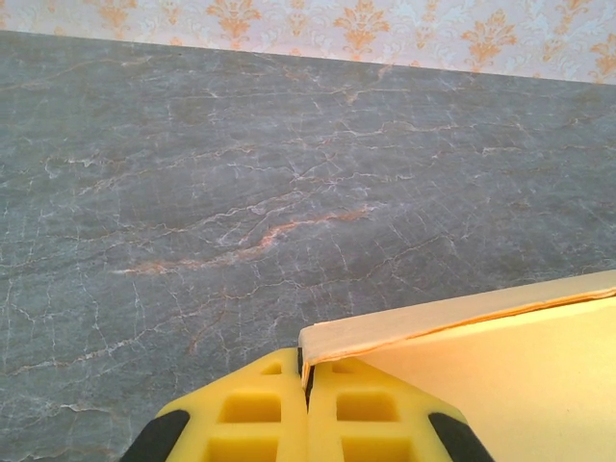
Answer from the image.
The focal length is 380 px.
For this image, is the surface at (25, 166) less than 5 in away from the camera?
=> No
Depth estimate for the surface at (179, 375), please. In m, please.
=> 0.195 m
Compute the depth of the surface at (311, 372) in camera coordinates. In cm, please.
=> 7.8 cm
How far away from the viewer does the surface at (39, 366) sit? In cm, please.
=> 19.4 cm
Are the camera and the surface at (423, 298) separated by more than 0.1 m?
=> Yes
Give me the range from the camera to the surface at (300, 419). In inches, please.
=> 2.4 in
